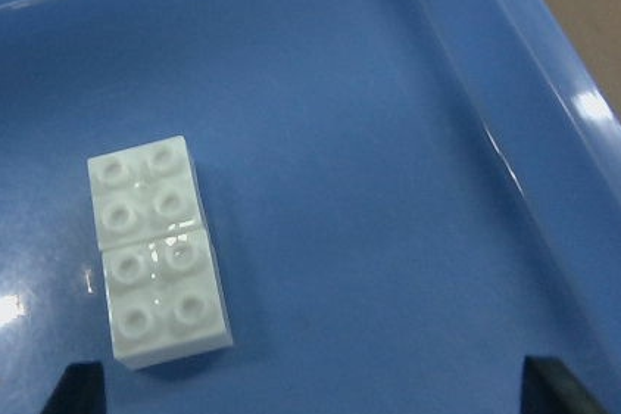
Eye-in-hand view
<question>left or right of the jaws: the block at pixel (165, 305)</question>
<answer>left</answer>
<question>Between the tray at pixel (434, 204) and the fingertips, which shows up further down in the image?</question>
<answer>the fingertips</answer>
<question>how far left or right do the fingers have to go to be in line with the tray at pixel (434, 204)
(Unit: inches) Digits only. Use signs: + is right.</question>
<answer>+1.8</answer>
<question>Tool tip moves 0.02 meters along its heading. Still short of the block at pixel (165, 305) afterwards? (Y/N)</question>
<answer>Y</answer>
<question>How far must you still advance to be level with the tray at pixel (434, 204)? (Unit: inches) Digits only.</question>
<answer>2.6</answer>
